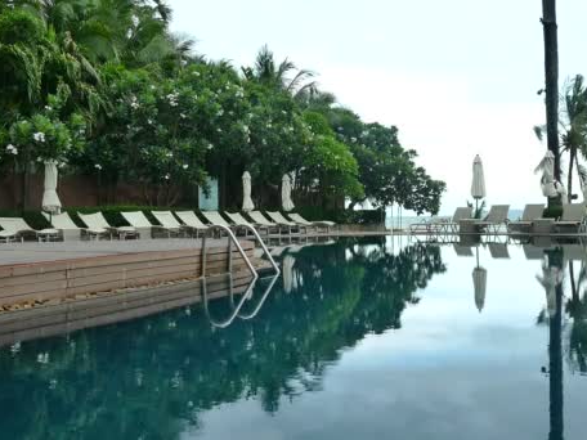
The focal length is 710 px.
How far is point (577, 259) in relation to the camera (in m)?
11.7

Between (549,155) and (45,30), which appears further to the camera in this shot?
(549,155)

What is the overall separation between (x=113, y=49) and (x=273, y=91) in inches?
239

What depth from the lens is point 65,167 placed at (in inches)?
705

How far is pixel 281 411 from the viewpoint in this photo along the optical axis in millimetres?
3396

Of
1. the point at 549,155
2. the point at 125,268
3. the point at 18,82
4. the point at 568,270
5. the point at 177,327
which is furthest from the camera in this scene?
the point at 549,155

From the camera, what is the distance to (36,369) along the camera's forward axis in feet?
13.9

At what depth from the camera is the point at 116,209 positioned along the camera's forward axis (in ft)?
57.7

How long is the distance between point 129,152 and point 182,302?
12.7 meters

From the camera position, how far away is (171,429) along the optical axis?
3.14 meters

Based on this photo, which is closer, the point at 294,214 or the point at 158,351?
the point at 158,351

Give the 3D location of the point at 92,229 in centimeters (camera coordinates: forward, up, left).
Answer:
(1526, -21, 429)

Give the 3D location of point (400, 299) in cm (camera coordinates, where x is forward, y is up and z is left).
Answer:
(752, -83, -113)

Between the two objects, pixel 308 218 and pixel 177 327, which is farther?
pixel 308 218

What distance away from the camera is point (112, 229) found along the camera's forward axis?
15606 mm

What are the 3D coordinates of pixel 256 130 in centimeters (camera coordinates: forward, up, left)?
(2180, 273, 112)

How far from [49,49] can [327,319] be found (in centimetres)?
1276

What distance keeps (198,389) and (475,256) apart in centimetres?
1009

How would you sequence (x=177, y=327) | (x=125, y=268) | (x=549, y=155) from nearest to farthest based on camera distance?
1. (x=177, y=327)
2. (x=125, y=268)
3. (x=549, y=155)

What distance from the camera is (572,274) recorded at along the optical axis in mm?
9314

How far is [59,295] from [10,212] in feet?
33.8

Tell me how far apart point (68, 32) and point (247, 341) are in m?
15.1

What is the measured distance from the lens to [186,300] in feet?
23.7
